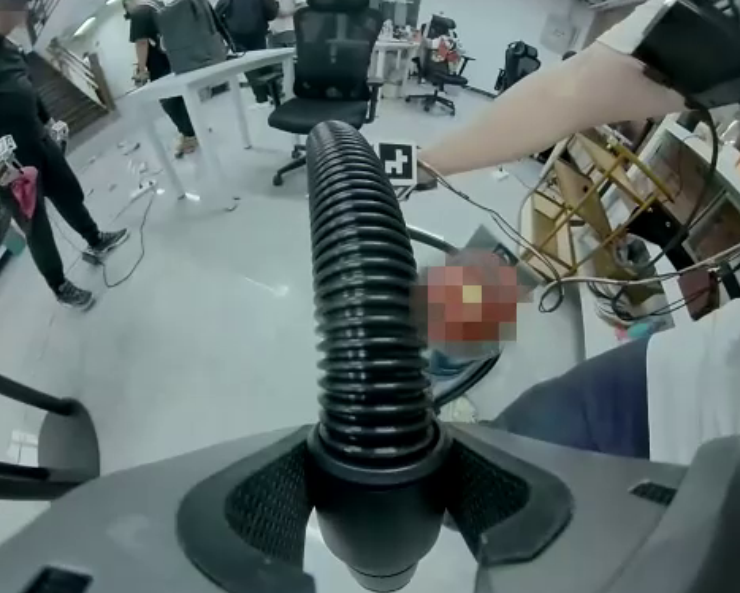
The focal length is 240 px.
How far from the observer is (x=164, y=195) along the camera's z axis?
1.382 metres

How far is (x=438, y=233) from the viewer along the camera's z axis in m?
1.305

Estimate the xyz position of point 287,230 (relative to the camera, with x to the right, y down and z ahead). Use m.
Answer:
(-0.438, -0.353, 1.232)

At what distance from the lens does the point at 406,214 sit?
1.367 meters

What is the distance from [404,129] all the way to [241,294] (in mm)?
2190

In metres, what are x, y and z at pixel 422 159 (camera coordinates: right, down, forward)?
(0.083, -0.222, 0.356)

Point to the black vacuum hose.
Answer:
(363, 303)

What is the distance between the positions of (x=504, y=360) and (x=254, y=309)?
109.4 centimetres

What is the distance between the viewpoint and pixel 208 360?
83.5 centimetres

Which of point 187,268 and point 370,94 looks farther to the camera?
point 370,94

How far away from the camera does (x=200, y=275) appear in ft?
3.425

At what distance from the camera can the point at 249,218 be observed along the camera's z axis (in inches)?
49.99

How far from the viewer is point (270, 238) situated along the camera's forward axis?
46.99 inches

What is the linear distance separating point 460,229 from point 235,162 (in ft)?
5.641

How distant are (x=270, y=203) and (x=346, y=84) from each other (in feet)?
2.828

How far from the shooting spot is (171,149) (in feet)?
5.700

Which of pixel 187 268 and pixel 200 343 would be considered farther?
pixel 187 268

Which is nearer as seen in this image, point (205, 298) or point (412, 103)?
point (205, 298)
